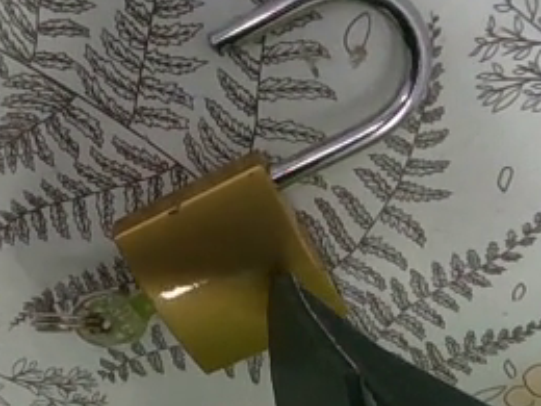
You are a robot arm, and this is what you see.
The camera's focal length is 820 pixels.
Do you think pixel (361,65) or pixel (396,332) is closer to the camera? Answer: pixel (361,65)
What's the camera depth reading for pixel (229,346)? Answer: 0.157 meters
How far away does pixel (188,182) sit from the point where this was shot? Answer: 0.155 meters
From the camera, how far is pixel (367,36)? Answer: 0.145 meters
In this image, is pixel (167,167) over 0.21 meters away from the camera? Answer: no
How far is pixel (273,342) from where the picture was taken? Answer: 0.147 meters
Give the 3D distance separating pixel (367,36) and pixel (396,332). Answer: 0.063 meters
